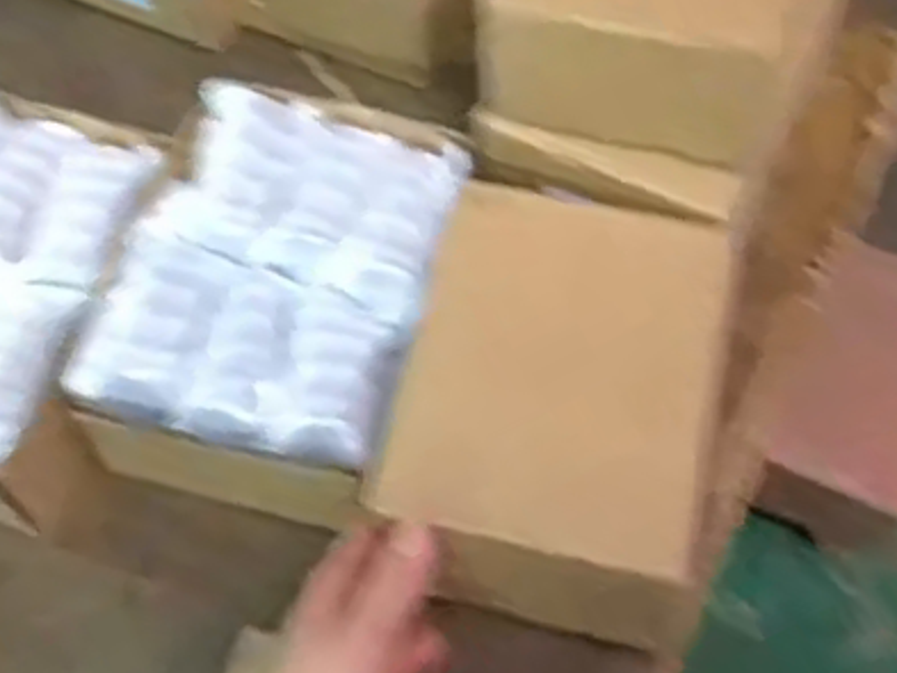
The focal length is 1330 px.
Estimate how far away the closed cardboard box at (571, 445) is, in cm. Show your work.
Edge pixels: (600, 205), (507, 615)
True size ≈ 20.8 cm
Apparent size = √((600 - 507)² + (615 - 205)²) = 420 px
Distance = focal length × true size / apparent size = 1330 × 20.8 / 420 = 65.9 cm
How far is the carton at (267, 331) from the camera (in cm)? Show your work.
Edge pixels: (333, 102), (198, 496)
True size ≈ 22.4 cm
Apparent size = √((333 - 198)² + (496 - 102)²) = 416 px
Distance = focal length × true size / apparent size = 1330 × 22.4 / 416 = 71.6 cm
